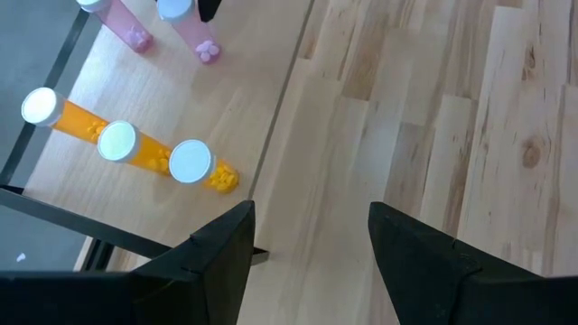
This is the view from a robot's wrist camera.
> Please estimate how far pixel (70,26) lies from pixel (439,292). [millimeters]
2070 mm
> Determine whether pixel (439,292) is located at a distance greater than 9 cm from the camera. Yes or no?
No
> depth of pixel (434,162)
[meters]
0.357 m
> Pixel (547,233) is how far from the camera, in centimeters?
32.4 cm
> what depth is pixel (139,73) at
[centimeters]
26.6 cm
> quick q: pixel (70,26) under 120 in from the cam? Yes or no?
Yes
